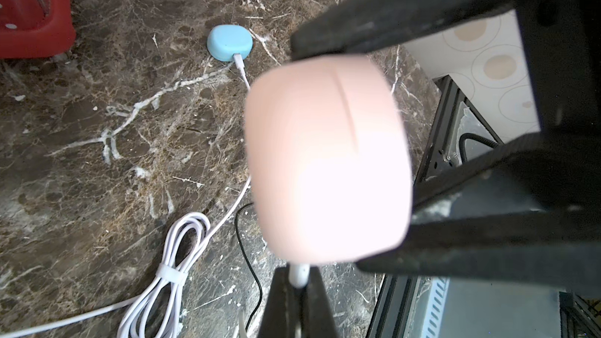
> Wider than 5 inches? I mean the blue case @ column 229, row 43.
no
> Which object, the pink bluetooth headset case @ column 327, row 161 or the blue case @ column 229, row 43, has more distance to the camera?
the blue case
